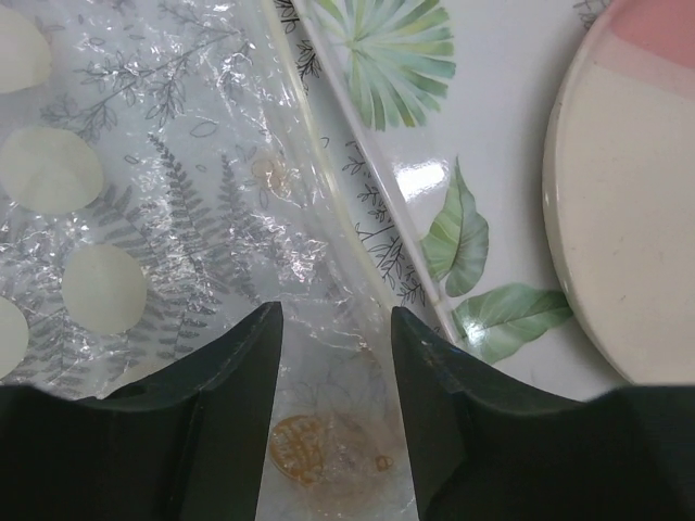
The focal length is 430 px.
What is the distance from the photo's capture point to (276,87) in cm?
17.1

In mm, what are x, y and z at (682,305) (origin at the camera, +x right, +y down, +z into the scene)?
(154, 18, 188)

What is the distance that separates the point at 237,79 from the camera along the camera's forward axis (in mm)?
168

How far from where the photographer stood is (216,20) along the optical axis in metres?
0.167

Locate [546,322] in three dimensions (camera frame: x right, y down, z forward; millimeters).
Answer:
(91, 25, 185)

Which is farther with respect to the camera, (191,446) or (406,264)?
(406,264)

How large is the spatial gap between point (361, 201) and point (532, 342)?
0.096m

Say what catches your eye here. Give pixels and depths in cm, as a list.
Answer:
- tray [500,109]: 18.1 cm
- zipper [324,163]: 17.4 cm
- zip-top bag [196,217]: 16.4 cm

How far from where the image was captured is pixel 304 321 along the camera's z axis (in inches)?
6.74

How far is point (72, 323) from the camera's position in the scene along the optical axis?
15.5cm

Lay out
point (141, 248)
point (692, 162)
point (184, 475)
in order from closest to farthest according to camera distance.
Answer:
1. point (184, 475)
2. point (141, 248)
3. point (692, 162)

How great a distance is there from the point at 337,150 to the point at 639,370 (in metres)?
0.159

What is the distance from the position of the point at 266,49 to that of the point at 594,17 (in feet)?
0.485

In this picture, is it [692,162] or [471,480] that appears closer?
[471,480]

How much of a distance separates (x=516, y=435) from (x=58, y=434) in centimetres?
4.7

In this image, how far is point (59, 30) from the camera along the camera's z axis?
0.513 ft

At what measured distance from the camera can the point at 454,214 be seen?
6.99 inches

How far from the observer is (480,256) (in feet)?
0.589
